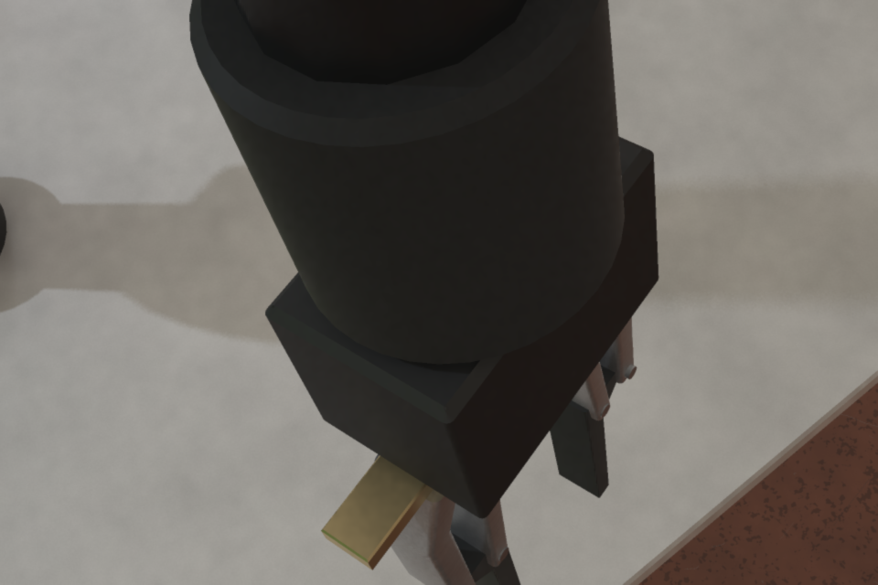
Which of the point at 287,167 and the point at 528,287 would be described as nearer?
the point at 287,167

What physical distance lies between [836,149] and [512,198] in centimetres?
55.6

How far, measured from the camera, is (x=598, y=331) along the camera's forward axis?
29.1 centimetres

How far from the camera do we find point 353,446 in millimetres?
639

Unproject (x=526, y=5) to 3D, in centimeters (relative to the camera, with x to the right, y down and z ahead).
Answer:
(1.4, -4.5, 19.4)

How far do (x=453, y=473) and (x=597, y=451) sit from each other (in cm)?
13.5

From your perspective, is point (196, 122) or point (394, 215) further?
point (196, 122)

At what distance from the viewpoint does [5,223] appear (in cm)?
69.8

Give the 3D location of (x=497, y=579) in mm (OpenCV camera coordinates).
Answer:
(18, 86, 369)

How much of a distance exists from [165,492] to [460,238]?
458 mm

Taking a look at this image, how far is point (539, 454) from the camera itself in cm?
63.4

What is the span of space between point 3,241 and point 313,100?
0.550m

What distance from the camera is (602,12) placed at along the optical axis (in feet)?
0.653

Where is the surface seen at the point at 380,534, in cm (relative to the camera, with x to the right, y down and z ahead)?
(-1.4, 5.6, 28.9)

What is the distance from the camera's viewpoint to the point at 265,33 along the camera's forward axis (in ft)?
0.628

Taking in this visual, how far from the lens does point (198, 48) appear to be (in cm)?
20.4

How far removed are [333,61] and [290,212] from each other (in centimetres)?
3.7

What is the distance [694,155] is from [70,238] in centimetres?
35.8

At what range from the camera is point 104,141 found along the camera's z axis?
73.0cm

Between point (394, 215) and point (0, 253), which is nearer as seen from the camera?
point (394, 215)

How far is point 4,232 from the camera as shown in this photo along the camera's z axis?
0.695m

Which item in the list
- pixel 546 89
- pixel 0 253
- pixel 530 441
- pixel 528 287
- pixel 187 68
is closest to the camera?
pixel 546 89

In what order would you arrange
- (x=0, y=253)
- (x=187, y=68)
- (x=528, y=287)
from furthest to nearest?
1. (x=187, y=68)
2. (x=0, y=253)
3. (x=528, y=287)
